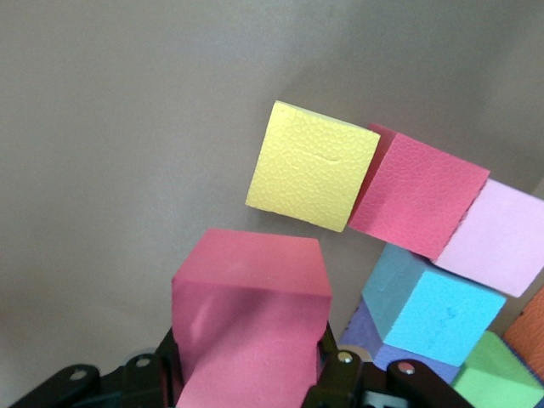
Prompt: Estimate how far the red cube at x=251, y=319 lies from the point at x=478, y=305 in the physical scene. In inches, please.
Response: Roughly 6 inches in a straight line.

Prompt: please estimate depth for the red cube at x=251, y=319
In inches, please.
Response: It's about 5 inches away.

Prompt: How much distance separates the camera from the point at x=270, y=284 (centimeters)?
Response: 12 centimeters or so.

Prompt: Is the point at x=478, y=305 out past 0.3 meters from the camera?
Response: Nope

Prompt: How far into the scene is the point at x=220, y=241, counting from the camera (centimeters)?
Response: 15 centimeters.

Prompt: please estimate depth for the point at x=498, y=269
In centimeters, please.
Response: Looks like 20 centimeters.

